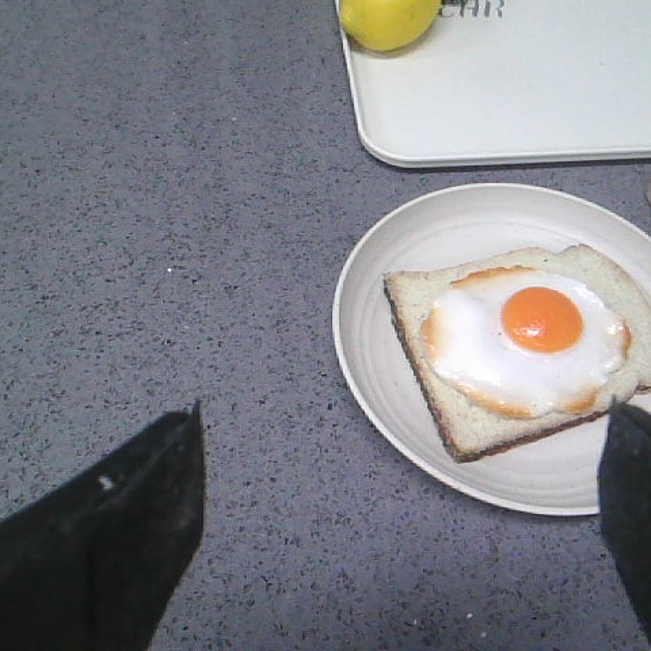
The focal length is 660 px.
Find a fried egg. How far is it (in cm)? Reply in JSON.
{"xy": [521, 338], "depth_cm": 33.2}
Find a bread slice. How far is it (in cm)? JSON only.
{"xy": [472, 430], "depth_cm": 31.0}
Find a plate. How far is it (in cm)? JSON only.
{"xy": [450, 227], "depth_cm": 39.5}
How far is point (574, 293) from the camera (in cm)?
35.3
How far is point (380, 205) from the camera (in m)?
0.416
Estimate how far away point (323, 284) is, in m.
0.375
